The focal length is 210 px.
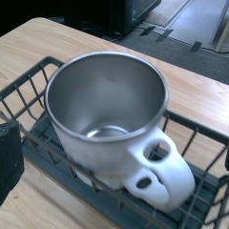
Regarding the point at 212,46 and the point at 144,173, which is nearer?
the point at 144,173

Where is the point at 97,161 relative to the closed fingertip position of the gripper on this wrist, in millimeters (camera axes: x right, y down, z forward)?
(-16, 26, 29)

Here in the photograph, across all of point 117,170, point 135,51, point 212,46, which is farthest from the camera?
point 212,46

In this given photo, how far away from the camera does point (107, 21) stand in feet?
4.424

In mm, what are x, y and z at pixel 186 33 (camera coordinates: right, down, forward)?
(563, -632, 1641)

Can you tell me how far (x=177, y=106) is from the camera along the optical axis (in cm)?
32.9

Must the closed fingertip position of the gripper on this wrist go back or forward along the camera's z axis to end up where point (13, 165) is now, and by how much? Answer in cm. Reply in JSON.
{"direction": "back", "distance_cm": 3.5}

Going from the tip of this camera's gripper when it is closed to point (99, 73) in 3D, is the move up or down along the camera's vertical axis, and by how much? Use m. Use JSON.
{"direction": "up", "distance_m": 0.043}

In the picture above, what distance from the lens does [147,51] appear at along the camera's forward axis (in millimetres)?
1495

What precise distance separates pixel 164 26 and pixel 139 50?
39.6 cm

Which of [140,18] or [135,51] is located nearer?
[135,51]

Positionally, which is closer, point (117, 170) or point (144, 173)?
point (117, 170)

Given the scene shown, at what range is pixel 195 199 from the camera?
202 mm

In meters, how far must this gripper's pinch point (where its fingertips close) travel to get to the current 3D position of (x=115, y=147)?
0.019

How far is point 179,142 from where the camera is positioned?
28.9 centimetres

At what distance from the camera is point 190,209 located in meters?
0.199

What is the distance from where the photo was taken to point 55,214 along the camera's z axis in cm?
23.1

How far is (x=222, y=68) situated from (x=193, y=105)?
1.238 m

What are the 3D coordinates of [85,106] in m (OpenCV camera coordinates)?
(-0.028, -0.008, 0.196)

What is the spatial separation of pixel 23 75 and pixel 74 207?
159 millimetres

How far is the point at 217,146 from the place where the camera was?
28.2 cm

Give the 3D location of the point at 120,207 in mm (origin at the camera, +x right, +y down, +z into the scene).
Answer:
(5, 82, 182)

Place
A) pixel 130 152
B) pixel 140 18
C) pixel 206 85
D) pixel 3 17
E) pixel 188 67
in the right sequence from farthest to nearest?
pixel 140 18
pixel 188 67
pixel 3 17
pixel 206 85
pixel 130 152

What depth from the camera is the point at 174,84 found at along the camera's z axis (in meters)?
0.359

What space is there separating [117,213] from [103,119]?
0.328ft

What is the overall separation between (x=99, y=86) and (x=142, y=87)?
0.134 ft
